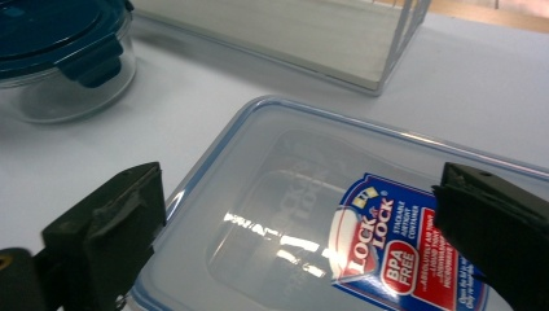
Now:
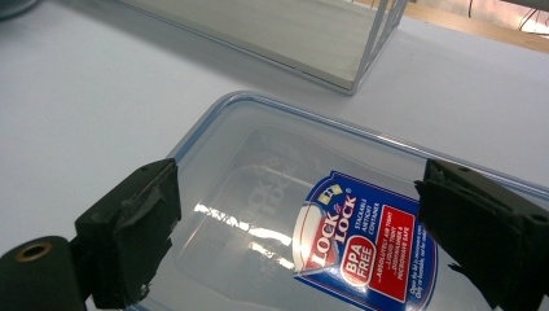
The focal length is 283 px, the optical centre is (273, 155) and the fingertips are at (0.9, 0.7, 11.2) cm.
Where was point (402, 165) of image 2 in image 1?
[437, 164]
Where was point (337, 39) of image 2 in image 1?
[359, 40]
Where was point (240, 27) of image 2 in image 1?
[261, 34]
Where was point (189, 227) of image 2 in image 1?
[218, 234]
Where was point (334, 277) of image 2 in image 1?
[375, 285]
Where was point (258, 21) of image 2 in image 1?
[278, 27]
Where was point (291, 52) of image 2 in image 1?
[314, 55]
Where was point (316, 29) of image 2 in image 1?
[337, 31]
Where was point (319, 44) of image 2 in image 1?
[341, 46]
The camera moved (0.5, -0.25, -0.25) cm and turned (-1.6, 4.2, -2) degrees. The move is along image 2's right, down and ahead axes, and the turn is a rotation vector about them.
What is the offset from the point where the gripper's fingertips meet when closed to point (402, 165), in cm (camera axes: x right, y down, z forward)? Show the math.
Match in image 1: (437, 164)
Lens distortion: small
Without the rotation = (437, 164) rotated by (1.6, -4.2, 2) degrees = (410, 161)
Disparity in x = 410 - 402 = 8 px, too small to triangulate
Depth by eye ~ 22.4 cm
Right of the camera = (x - centre x) * depth / focal length = (402 - 273) * 22.4 / 283 = 10.2 cm
Down from the camera = (y - centre y) * depth / focal length = (165 - 155) * 22.4 / 283 = 0.8 cm
From the fingertips = (right, down, depth) - fingertips = (10.2, 0.8, 22.4) - (0.9, 0.7, 11.2) = (9.3, 0.1, 11.2) cm
Is that point where the fingertips would close? no
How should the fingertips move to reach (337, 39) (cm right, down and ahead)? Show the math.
Match in image 1: (359, 40)
Lens distortion: small
Without the rotation = (359, 40) rotated by (1.6, -4.2, 2) degrees = (342, 36)
Disparity in x = 342 - 337 = 5 px, too small to triangulate
Depth by eye ~ 30.3 cm
Right of the camera = (x - centre x) * depth / focal length = (337 - 273) * 30.3 / 283 = 6.9 cm
Down from the camera = (y - centre y) * depth / focal length = (39 - 155) * 30.3 / 283 = -12.4 cm
From the fingertips = (right, down, depth) - fingertips = (6.9, -12.4, 30.3) - (0.9, 0.7, 11.2) = (6.0, -13.1, 19.1) cm
Is that point where the fingertips would close? no
